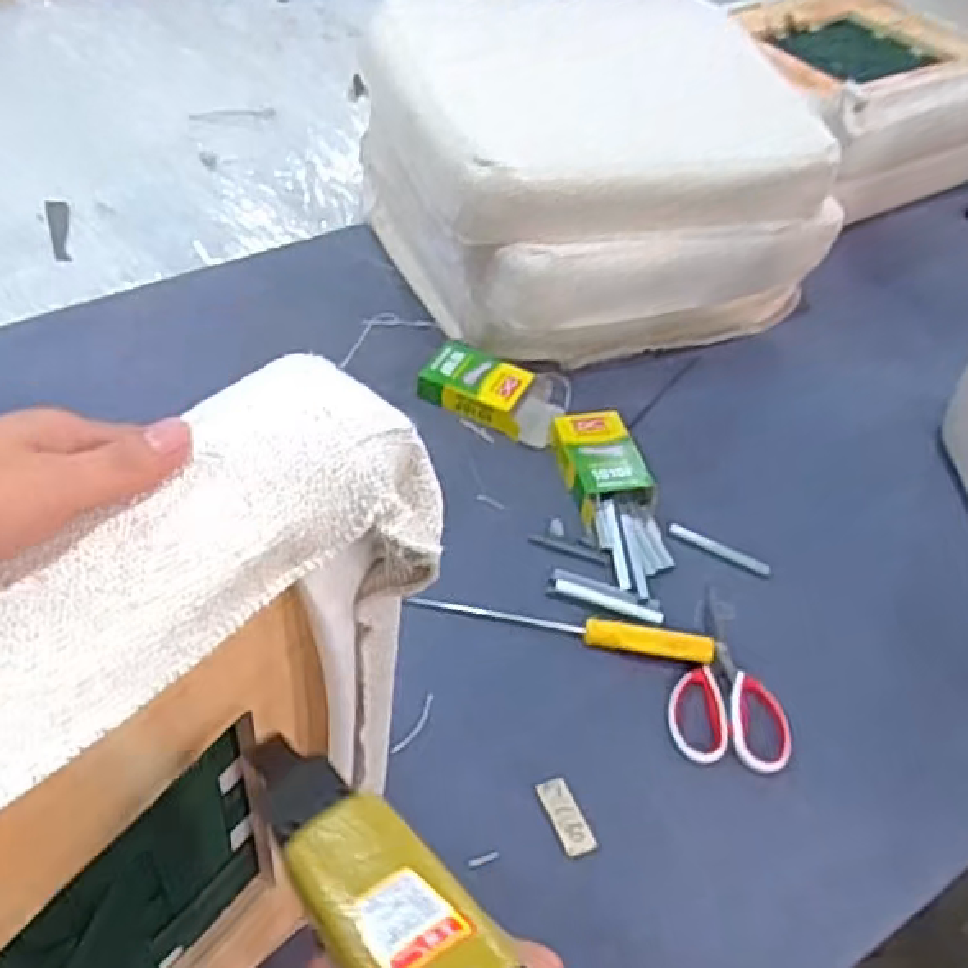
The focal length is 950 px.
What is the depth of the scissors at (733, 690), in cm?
85.6
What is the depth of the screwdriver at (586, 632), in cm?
86.2
